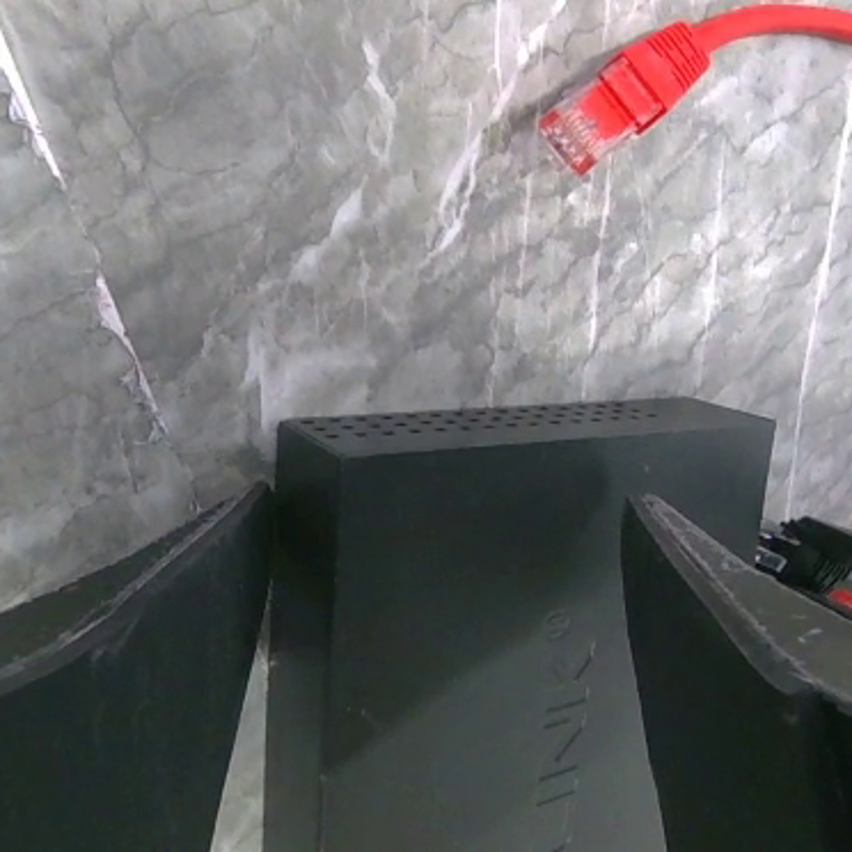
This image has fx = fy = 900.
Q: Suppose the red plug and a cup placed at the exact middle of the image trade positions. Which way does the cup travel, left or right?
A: right
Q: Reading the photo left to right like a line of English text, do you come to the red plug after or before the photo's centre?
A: after
